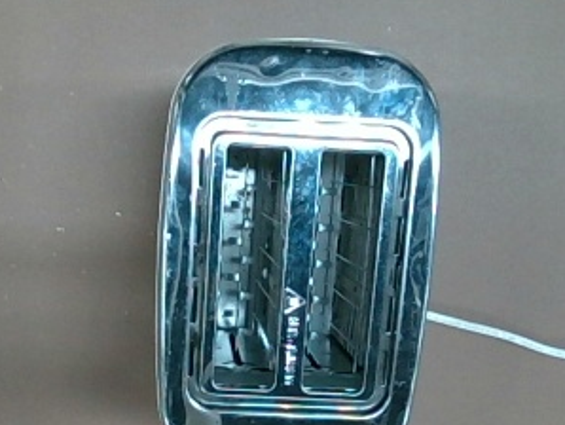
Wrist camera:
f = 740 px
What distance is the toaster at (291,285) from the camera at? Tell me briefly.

Depth: 41.1cm.

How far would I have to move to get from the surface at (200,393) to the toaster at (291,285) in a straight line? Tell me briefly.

approx 8.1cm

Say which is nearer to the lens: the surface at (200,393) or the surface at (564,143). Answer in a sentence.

The surface at (200,393) is nearer the lens.

